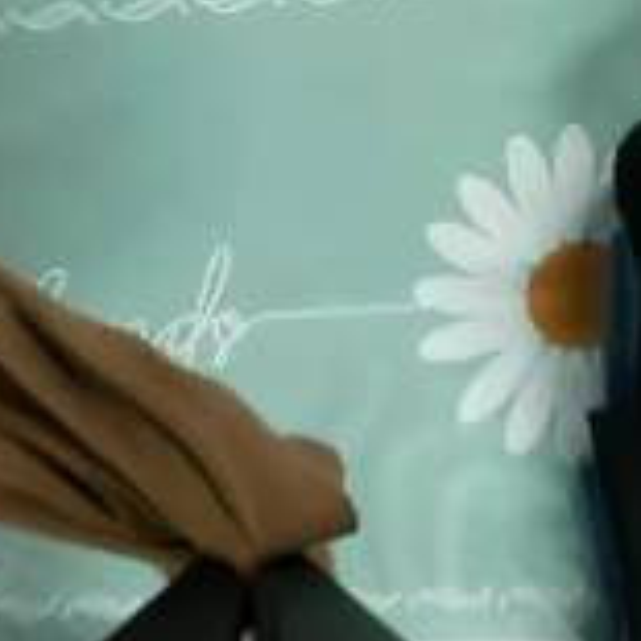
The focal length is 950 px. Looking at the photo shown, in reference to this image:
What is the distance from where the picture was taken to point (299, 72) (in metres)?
0.380

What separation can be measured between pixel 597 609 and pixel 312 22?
0.268 meters

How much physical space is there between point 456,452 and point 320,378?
0.210 ft

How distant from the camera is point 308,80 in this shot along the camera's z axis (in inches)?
14.98

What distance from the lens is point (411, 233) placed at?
38.4 centimetres

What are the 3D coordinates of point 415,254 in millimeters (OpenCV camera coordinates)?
(38, -26, 385)

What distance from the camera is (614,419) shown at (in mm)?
380

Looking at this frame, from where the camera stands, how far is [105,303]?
387mm

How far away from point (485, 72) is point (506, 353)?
110 millimetres

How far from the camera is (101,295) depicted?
387mm

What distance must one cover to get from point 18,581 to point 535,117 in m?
0.291

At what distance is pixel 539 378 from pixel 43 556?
0.224 meters

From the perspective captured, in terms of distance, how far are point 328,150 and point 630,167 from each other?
0.373ft

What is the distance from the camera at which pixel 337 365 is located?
390 millimetres

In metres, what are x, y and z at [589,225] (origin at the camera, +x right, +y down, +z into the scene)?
(0.104, -0.037, 0.384)

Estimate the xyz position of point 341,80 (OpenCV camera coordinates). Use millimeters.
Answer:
(8, -94, 381)

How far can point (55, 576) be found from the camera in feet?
1.326

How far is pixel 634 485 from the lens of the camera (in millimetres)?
369
